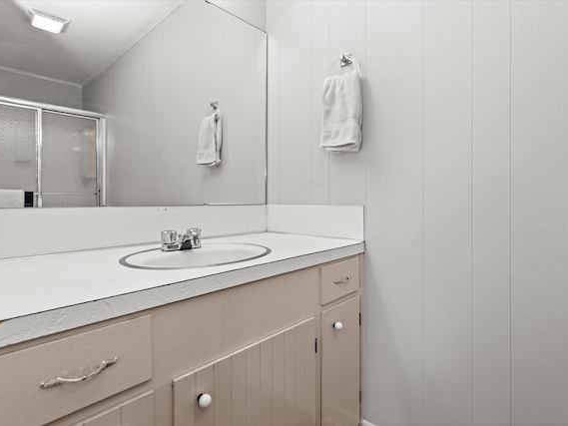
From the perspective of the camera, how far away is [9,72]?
1009 millimetres

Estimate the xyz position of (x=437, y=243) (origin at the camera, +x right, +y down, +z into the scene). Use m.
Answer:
(0.57, 0.11, 1.27)

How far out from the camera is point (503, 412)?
3.78 feet

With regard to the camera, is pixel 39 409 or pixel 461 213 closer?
pixel 39 409

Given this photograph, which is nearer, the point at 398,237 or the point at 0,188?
the point at 0,188

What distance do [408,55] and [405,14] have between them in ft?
0.53

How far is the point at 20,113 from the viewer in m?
1.02

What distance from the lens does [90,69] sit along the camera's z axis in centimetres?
116

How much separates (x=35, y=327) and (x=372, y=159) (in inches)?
48.6

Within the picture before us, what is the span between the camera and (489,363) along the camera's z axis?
3.85ft

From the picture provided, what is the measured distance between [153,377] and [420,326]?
1015 mm

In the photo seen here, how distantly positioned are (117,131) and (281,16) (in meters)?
1.08

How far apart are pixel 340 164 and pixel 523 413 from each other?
1.08 meters

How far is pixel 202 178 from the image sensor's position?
1565mm

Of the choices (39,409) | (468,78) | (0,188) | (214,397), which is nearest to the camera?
(39,409)

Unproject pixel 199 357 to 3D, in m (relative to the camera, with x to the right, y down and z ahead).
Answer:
(-0.20, 0.34, 0.78)

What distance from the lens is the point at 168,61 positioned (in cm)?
142

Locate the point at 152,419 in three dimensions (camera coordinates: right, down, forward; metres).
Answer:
(-0.27, 0.42, 0.69)

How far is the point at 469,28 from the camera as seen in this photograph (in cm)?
119

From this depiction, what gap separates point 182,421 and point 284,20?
70.0 inches

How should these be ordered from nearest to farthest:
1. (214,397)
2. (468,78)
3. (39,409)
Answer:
(39,409) < (214,397) < (468,78)

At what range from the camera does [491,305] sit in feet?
3.83
